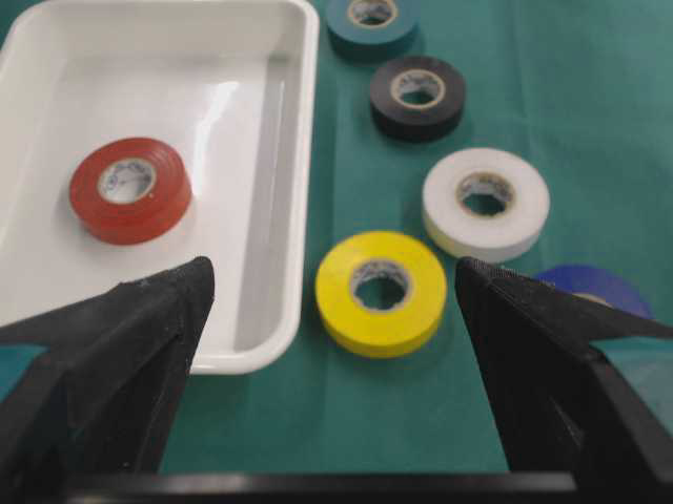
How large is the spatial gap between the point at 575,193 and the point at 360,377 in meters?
0.188

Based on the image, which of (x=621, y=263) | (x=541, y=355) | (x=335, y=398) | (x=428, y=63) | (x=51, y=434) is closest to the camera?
(x=51, y=434)

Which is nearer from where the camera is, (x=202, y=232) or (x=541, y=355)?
(x=541, y=355)

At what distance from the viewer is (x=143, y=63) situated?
517 millimetres

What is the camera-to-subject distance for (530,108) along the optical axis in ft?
1.556

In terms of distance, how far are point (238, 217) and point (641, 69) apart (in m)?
0.315

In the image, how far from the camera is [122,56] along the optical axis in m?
0.521

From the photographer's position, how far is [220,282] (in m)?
0.410

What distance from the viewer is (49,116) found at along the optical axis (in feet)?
1.618

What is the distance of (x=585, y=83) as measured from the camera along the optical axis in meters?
0.485

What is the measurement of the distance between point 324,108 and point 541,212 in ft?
0.572

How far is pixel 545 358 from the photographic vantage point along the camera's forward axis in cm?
11.3

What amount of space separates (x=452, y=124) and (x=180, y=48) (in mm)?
218

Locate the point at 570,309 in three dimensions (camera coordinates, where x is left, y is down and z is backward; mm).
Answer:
(-43, 11, -119)

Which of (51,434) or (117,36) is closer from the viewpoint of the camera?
(51,434)

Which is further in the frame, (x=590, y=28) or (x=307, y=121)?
(x=590, y=28)

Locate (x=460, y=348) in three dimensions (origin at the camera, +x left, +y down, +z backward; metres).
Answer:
(-0.076, 0.058, -0.380)

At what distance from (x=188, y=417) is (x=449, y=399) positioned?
0.143m

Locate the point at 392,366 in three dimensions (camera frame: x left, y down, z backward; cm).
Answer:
(-3.7, 6.8, -37.6)

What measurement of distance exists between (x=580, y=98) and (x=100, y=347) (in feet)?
1.479

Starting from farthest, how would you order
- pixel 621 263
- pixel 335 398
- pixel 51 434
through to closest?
pixel 621 263, pixel 335 398, pixel 51 434

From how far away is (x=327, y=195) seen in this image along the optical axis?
17.45 inches

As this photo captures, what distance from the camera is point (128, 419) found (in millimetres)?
130
